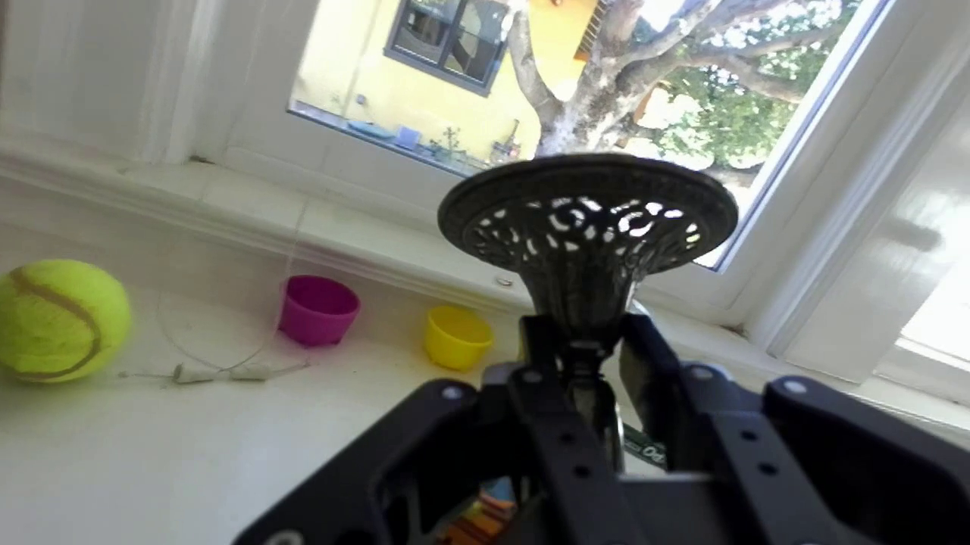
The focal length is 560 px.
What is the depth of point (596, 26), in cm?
52.8
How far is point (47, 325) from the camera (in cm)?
26.7
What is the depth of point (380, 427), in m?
0.108
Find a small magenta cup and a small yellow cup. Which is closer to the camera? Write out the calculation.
Small magenta cup: at (315, 322), depth ≈ 40.1 cm
Small yellow cup: at (454, 344), depth ≈ 44.8 cm
Compare the depths: 40.1 < 44.8
Closer to the camera: small magenta cup
